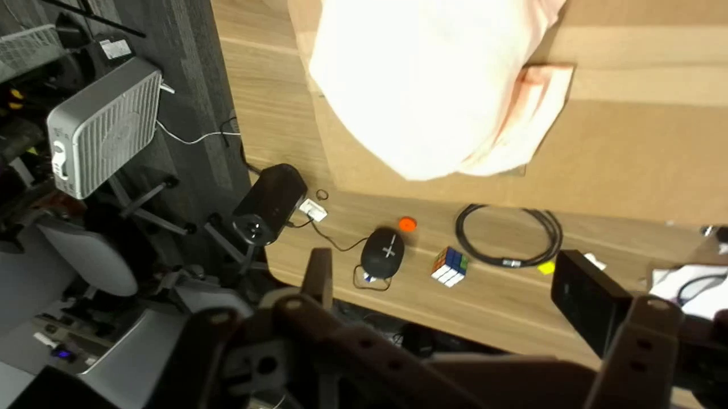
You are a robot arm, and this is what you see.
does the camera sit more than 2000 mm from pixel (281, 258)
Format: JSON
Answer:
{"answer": false}
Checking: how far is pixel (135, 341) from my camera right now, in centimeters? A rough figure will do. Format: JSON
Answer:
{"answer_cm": 206}
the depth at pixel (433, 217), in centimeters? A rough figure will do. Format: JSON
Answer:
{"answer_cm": 96}
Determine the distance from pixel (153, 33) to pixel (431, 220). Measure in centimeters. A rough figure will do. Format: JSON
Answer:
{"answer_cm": 153}
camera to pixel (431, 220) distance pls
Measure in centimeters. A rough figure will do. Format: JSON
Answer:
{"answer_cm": 97}
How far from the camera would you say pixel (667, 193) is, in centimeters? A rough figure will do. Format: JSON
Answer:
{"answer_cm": 43}
